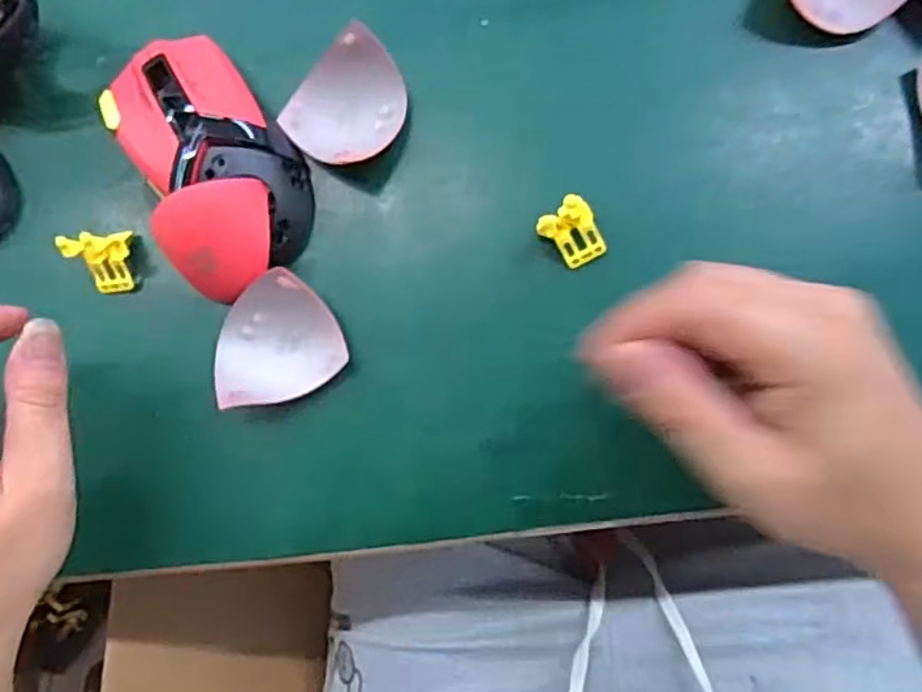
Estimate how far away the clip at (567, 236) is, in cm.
33.2
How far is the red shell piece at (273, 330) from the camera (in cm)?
33.9
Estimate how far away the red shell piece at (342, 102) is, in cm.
35.3
